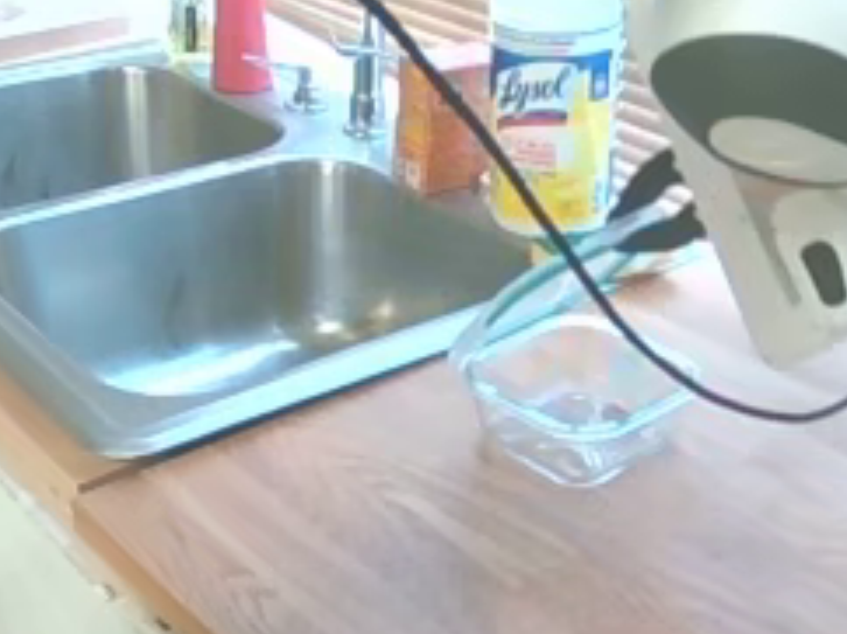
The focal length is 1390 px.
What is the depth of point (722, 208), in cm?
68.0
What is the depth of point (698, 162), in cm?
68.4
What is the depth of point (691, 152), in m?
0.685
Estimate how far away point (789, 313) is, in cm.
66.6
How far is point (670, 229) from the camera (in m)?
0.736
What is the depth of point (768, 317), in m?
0.681
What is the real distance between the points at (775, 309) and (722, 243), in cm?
4.4
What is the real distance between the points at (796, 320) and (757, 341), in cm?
3.5
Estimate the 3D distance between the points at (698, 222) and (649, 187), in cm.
4.0
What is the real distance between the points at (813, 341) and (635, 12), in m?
0.184
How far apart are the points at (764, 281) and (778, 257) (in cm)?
1.6
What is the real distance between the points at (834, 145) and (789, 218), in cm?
11.4
